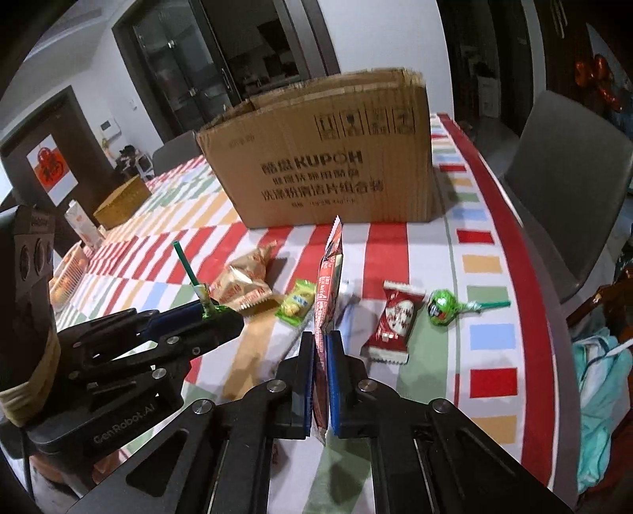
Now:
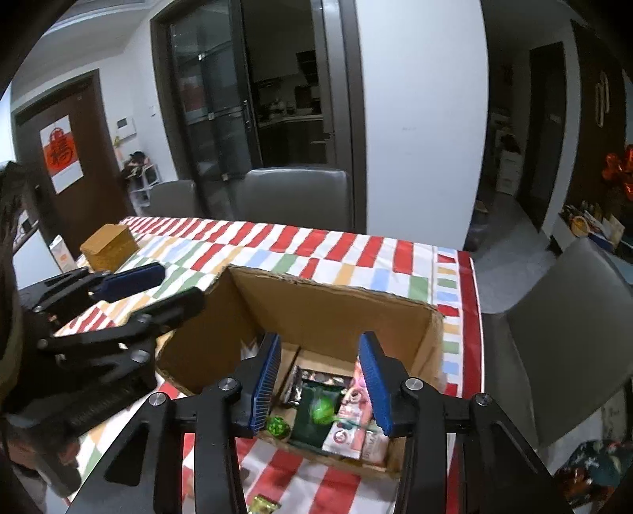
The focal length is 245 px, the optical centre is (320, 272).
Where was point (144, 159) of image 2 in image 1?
[134, 151]
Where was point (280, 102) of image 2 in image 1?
[252, 75]
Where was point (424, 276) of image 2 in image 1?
hidden
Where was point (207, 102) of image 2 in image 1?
[187, 83]
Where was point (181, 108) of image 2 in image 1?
[162, 96]
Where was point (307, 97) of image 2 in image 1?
[277, 65]
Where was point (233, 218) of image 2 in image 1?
hidden
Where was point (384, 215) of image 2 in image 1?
hidden
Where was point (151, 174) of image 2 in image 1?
[145, 162]
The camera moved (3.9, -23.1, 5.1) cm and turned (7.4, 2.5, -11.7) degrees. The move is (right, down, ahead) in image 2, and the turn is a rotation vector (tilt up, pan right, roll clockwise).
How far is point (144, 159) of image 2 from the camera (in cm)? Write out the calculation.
In image 1: (134, 151)
Lens distortion: too large to triangulate
Depth ≈ 162.1 cm
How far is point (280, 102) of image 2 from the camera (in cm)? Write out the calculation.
In image 1: (252, 75)
Lens distortion: too large to triangulate
Depth ≈ 304.5 cm
